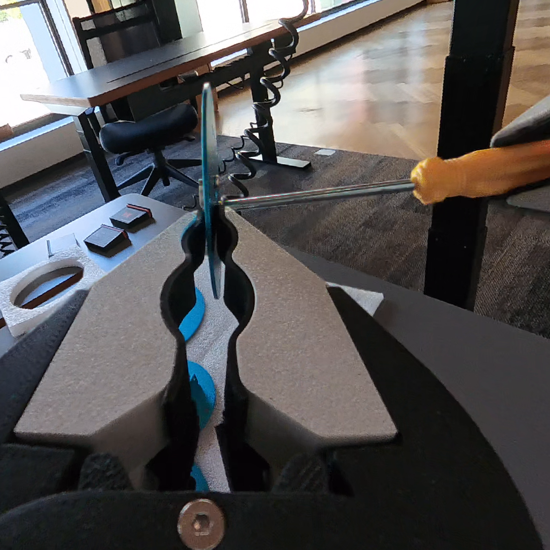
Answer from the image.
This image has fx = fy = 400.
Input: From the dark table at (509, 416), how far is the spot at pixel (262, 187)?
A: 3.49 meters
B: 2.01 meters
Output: B: 2.01 meters
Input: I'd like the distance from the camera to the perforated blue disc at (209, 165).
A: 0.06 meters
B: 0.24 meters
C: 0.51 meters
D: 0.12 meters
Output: D: 0.12 meters
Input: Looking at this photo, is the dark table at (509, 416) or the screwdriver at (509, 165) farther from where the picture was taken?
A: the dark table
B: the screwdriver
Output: A: the dark table
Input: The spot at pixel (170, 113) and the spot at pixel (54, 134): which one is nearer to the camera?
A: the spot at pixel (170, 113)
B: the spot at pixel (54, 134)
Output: A: the spot at pixel (170, 113)
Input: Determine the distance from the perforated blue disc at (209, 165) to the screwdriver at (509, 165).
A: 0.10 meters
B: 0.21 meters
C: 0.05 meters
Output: A: 0.10 meters
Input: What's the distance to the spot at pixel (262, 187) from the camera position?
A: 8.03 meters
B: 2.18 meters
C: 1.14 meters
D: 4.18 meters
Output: B: 2.18 meters
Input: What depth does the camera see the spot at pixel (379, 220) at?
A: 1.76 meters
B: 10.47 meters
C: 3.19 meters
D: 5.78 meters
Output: A: 1.76 meters
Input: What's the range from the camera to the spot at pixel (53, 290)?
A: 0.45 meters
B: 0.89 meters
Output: A: 0.45 meters
